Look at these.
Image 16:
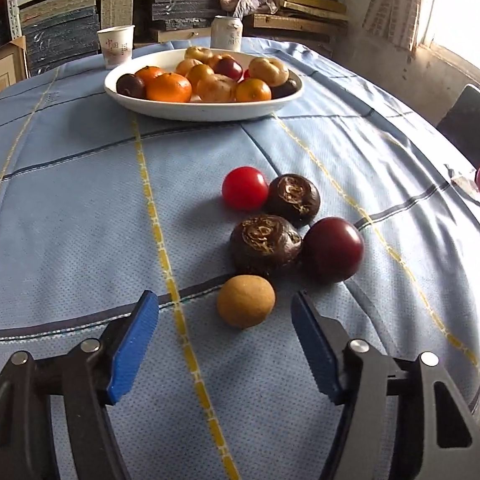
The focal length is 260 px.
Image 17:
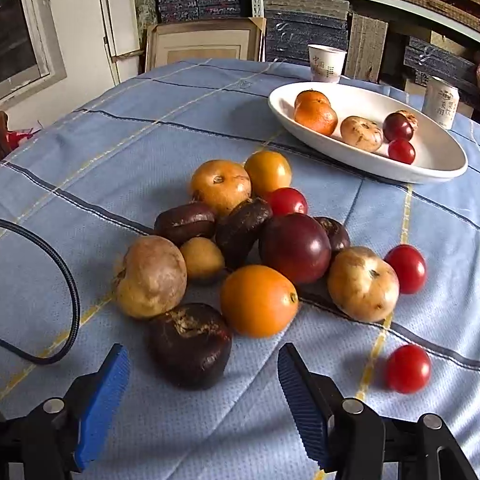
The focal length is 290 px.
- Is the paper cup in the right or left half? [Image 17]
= right
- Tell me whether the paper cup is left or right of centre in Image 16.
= left
